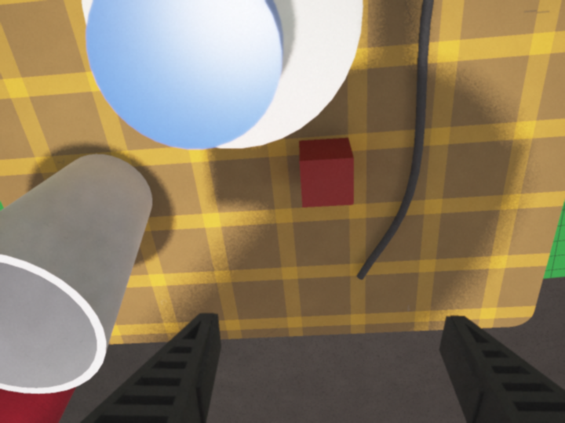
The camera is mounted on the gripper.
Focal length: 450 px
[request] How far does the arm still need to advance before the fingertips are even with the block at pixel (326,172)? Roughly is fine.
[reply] Roughly 9 cm.
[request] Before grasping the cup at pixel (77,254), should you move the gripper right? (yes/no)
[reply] No.
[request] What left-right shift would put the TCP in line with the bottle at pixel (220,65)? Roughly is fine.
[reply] 2 cm left.
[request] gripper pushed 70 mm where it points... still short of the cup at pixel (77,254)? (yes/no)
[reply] No.
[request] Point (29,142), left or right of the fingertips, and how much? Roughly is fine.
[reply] 14 cm left.
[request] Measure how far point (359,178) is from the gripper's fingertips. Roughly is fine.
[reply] Roughly 12 cm.
